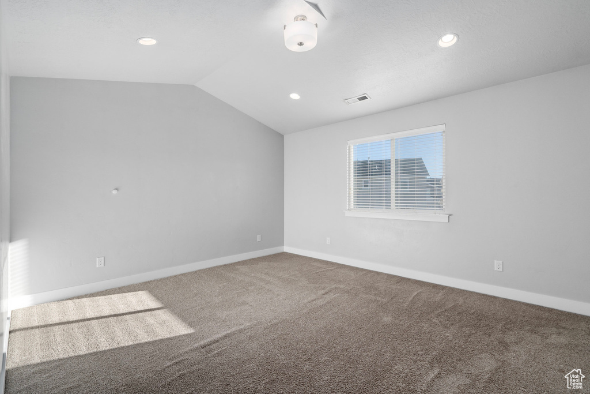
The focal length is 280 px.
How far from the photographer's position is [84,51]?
2811 mm

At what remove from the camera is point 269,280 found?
399cm

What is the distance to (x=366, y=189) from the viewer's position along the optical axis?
4691 millimetres

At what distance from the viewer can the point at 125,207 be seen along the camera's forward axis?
3809mm

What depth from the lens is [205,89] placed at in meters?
4.58

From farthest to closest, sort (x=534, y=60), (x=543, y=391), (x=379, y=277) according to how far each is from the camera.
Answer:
(x=379, y=277) > (x=534, y=60) > (x=543, y=391)

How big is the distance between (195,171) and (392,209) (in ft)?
10.3

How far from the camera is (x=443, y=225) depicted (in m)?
3.77

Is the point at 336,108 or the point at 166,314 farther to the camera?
the point at 336,108

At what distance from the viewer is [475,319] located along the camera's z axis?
273 centimetres

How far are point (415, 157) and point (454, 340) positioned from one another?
2499 millimetres

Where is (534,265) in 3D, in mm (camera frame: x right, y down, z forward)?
(2637, 747, 3113)

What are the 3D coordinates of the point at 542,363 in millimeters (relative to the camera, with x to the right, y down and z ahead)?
(1760, 1185, 2016)

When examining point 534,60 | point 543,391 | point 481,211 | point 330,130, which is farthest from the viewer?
point 330,130

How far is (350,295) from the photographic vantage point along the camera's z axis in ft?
11.2

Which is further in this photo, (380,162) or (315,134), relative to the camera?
(315,134)

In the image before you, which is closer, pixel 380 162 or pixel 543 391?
pixel 543 391

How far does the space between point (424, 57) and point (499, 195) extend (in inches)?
71.6

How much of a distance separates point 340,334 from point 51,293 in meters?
3.28

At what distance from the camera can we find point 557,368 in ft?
6.43

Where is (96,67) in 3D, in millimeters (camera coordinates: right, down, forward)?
(-2252, -1464, 3215)

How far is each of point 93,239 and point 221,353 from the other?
2.48 metres

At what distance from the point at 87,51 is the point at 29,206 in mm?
1798
